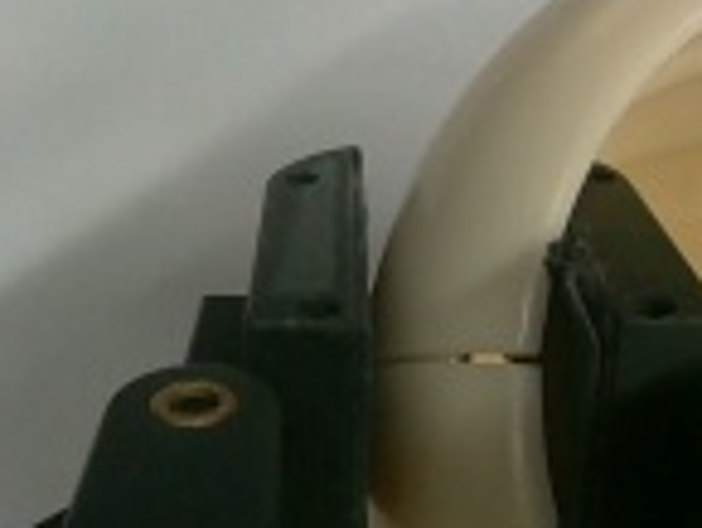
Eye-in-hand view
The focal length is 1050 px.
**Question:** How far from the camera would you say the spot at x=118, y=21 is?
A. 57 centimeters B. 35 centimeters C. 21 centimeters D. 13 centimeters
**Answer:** C. 21 centimeters

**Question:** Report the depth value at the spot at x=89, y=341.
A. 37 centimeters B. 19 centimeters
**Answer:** B. 19 centimeters

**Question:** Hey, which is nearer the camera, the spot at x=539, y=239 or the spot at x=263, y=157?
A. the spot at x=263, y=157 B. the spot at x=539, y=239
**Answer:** B. the spot at x=539, y=239

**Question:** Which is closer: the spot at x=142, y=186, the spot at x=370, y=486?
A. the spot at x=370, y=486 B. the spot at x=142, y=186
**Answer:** A. the spot at x=370, y=486

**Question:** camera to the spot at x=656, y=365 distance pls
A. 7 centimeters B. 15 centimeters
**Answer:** A. 7 centimeters

